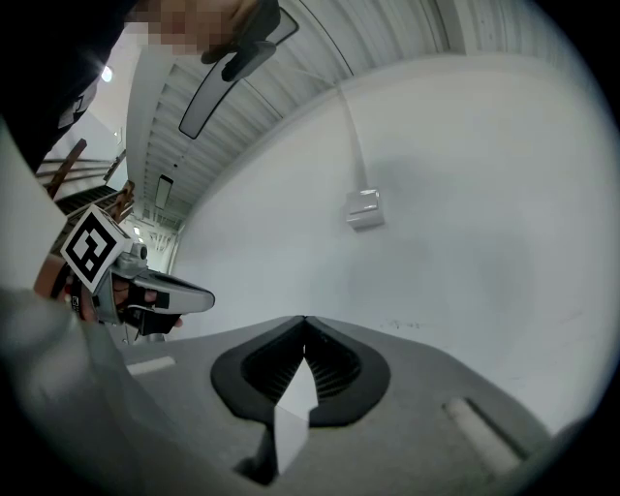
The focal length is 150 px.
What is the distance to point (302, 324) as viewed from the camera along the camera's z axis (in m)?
0.097

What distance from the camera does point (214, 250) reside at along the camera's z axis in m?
0.869

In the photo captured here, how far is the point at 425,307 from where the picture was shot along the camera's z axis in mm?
220

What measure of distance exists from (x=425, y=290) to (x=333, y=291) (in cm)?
19.9

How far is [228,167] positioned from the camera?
5.009ft

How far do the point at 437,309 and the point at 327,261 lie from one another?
26.5cm

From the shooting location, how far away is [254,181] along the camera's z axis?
0.825 meters

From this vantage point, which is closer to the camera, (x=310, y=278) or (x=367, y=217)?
(x=367, y=217)

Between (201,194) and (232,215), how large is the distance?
2.018 m

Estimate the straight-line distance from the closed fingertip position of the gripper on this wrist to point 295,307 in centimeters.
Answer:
30.4

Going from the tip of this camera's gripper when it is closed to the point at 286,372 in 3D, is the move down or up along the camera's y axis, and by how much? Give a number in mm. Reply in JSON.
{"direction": "down", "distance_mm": 32}

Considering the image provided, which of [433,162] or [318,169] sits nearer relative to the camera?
[433,162]

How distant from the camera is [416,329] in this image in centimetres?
21.7

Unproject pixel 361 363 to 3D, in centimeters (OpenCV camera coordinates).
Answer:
(2.2, 5.0, 5.0)

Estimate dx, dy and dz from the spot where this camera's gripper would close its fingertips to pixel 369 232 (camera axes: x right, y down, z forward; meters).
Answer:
(0.152, -0.084, 0.226)

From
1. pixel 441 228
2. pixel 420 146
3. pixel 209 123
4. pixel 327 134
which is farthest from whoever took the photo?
pixel 209 123

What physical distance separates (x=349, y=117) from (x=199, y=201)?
8.137 ft

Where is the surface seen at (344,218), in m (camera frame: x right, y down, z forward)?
(0.097, -0.075, 0.384)

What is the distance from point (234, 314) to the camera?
1.775 ft

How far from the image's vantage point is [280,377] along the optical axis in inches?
2.92

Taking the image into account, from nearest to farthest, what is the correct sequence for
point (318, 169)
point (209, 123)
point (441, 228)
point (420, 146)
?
point (441, 228) → point (420, 146) → point (318, 169) → point (209, 123)

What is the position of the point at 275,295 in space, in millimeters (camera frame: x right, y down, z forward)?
(-103, 157, 442)

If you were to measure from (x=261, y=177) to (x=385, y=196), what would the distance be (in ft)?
2.313

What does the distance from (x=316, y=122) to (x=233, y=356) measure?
94.0cm

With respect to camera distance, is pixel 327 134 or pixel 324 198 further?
pixel 327 134

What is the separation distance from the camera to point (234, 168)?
1.273 meters

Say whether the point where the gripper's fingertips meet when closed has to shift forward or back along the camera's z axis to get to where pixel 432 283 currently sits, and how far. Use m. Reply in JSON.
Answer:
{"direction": "forward", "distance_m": 0.119}
